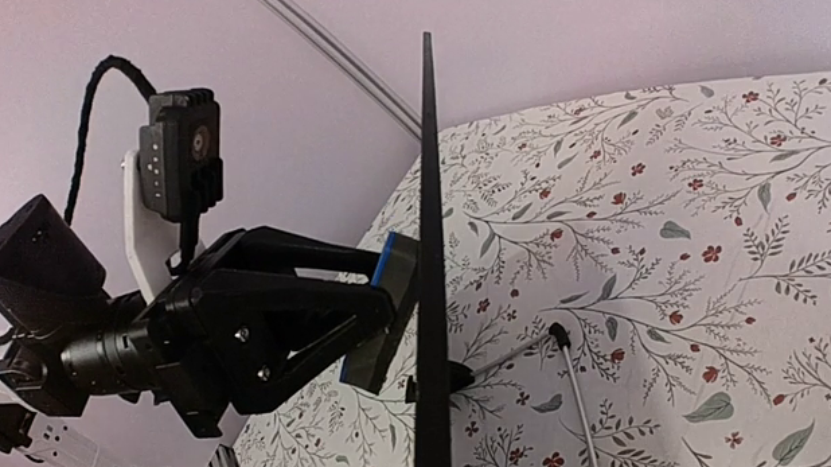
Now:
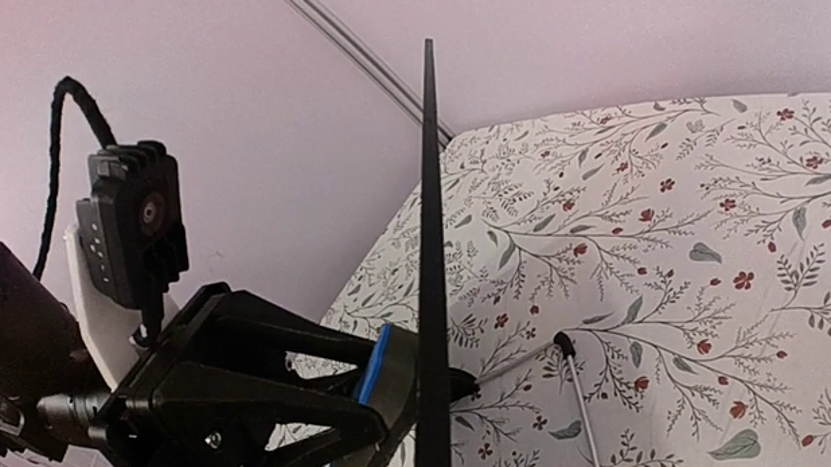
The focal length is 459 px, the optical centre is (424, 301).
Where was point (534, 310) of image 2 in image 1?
[514, 293]
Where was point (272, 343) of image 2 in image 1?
moved
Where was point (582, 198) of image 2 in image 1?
[558, 186]
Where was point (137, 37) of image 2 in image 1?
[124, 46]
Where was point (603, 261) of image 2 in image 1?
[578, 244]
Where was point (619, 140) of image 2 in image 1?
[592, 129]
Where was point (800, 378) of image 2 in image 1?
[769, 342]
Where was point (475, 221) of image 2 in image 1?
[456, 213]
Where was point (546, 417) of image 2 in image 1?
[528, 393]
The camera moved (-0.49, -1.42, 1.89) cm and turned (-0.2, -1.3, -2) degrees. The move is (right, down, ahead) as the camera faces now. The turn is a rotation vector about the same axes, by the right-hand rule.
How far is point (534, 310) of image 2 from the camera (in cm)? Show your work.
In image 1: (514, 293)
Lens distortion: small
Without the rotation = (514, 293) rotated by (0.2, 1.3, 2) degrees = (525, 295)
Shift in y = 295 - 310 = -15 px
Pixels from centre = 295 - 301 = -6 px
Depth = (focal length · move down - pixels from centre · move ahead) / shift = (459 · (-1.42) - (-6) · 1.89) / (-15) = (-651.78 - (-11.34)) / (-15) = -640.44 / (-15) = 42.7 cm
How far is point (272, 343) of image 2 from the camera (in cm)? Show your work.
In image 1: it moved, so can't triangulate
Depth ≈ 17.8 cm
